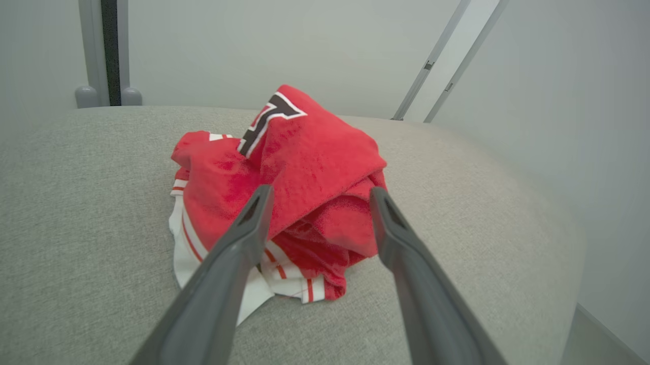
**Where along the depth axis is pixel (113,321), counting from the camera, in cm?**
It's 13.9 cm away.

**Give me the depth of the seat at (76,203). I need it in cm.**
I'd say 19.0 cm.

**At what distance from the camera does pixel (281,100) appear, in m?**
Close to 0.147 m.

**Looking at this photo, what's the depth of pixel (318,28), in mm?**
Pixel (318,28) sits about 694 mm away.

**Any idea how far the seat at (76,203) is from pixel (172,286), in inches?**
I'd say 4.5 in.

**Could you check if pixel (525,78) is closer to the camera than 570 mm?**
no

